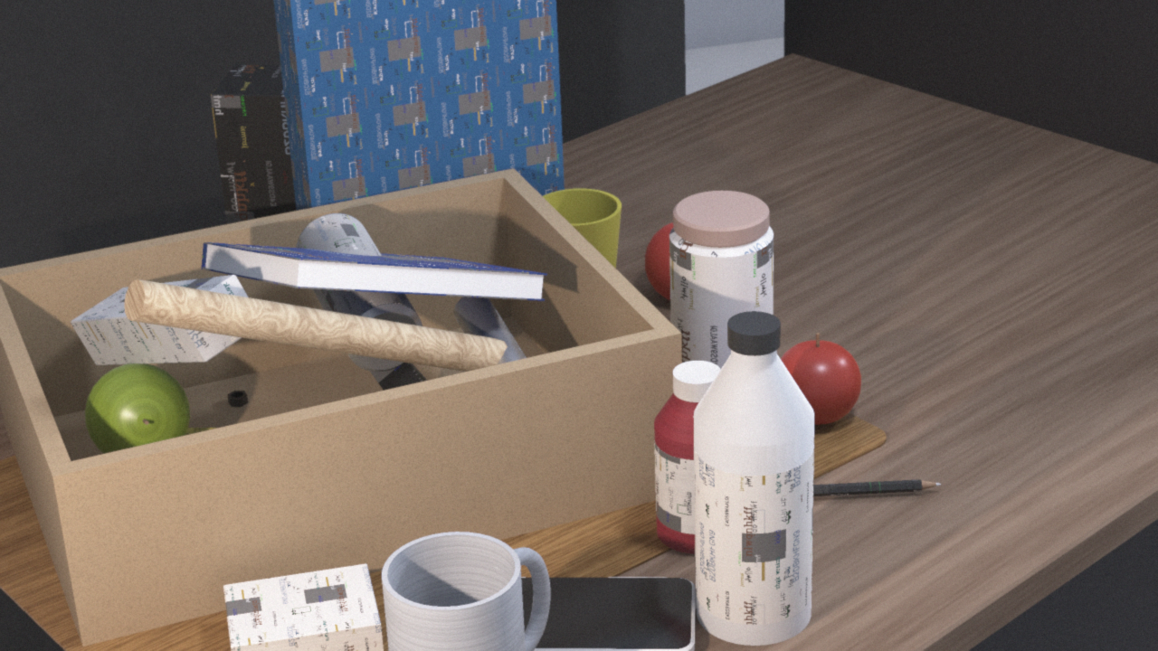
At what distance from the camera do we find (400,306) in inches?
55.13

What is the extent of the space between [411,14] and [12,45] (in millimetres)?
393

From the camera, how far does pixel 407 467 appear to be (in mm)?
1319

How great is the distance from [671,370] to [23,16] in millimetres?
687

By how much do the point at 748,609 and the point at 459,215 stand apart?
1.514ft

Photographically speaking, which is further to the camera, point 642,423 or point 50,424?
point 642,423

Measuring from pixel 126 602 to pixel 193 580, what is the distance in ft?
0.137

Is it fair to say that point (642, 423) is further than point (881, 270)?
No

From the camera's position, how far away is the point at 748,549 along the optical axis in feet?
4.036

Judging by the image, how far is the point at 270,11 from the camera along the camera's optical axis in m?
1.898

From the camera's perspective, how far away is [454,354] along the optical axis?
1394 mm

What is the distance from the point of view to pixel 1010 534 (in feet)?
4.449

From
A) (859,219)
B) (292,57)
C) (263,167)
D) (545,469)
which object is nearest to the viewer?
(545,469)

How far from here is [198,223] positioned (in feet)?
6.291

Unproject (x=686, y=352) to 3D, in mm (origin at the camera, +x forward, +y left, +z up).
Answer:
(1508, -76, -19)

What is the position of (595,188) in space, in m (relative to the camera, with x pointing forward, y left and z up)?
(1.868, -0.015, 0.121)

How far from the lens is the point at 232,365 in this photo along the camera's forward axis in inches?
61.70

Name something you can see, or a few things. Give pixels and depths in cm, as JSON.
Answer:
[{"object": "book", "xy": [371, 272], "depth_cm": 135.1}, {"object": "nut", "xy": [237, 398], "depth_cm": 153.0}]
